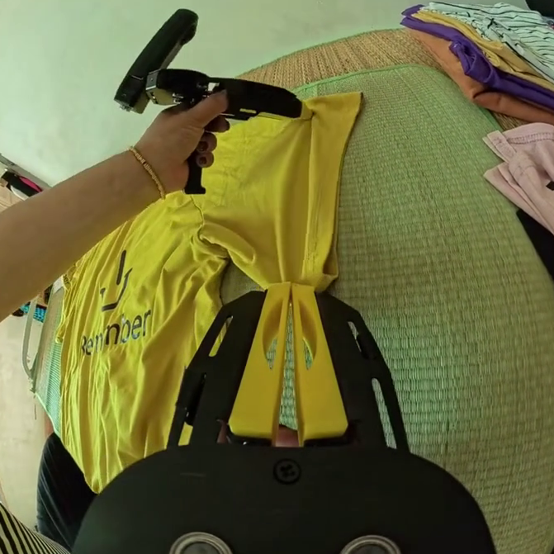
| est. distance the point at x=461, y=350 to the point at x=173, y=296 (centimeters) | 32 |
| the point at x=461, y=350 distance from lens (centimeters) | 13 |
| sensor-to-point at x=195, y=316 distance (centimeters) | 26 |
